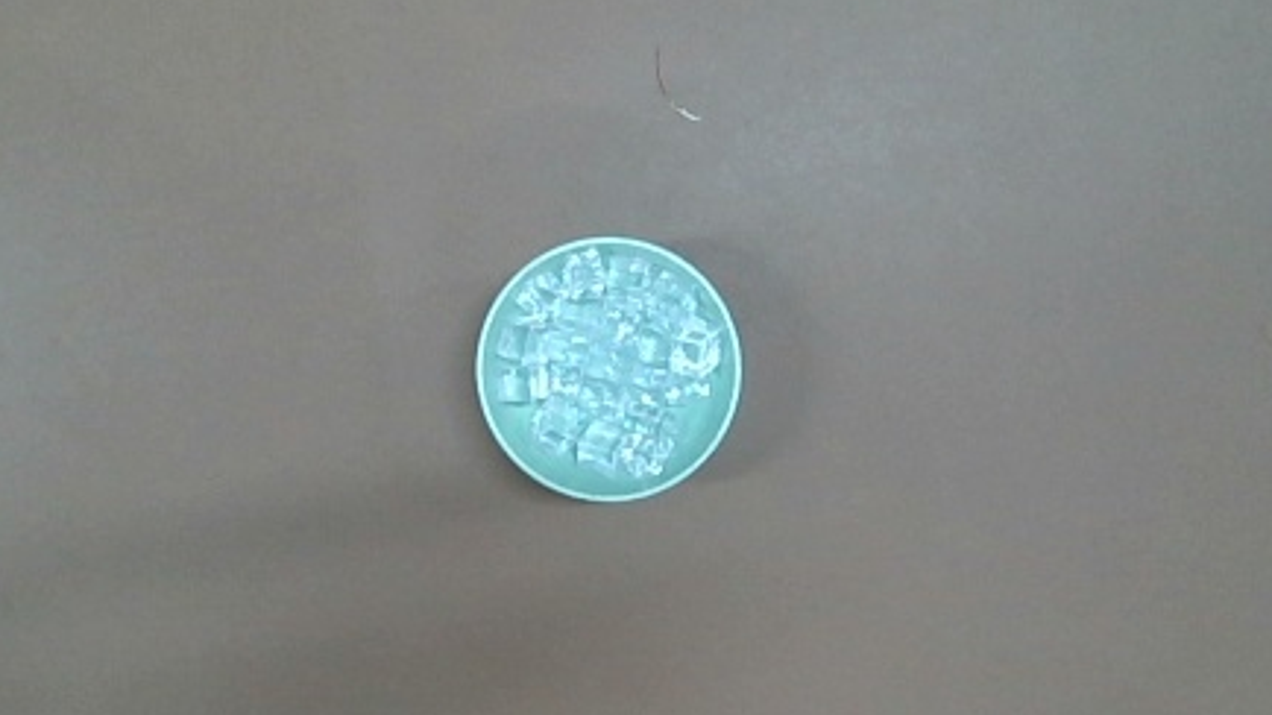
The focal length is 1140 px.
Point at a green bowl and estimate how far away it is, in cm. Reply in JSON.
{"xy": [608, 356], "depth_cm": 59.8}
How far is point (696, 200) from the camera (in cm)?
61.4
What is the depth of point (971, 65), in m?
0.600
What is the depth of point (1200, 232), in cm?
61.2
